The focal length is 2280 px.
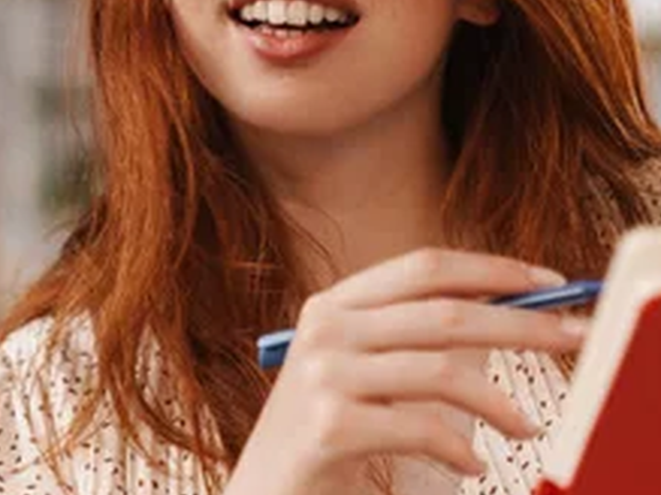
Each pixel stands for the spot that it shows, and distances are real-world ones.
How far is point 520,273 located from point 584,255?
0.57 m

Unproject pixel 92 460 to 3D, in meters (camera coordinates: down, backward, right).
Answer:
(0.14, -1.51, -0.15)

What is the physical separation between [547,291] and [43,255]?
4528 mm

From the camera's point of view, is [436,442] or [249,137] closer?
[436,442]

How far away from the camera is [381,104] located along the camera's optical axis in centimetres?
146

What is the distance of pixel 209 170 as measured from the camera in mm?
1560

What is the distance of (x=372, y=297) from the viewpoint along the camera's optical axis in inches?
39.8

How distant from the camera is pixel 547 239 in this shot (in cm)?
156

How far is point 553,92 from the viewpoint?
1.61m

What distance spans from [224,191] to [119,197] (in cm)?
8

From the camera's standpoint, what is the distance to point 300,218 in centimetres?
157

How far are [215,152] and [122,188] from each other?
69 mm

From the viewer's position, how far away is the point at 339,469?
3.48 ft

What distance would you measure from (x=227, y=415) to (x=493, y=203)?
244 millimetres

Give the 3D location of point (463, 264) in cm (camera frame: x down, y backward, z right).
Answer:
(1, -100, 6)

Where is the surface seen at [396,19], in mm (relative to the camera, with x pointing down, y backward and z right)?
(-144, -1445, 42)

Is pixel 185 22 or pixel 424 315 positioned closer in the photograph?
pixel 424 315

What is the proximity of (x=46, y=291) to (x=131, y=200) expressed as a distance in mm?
123

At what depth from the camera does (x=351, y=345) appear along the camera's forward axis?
1.02 meters

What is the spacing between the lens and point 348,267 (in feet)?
5.15

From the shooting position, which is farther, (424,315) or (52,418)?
(52,418)
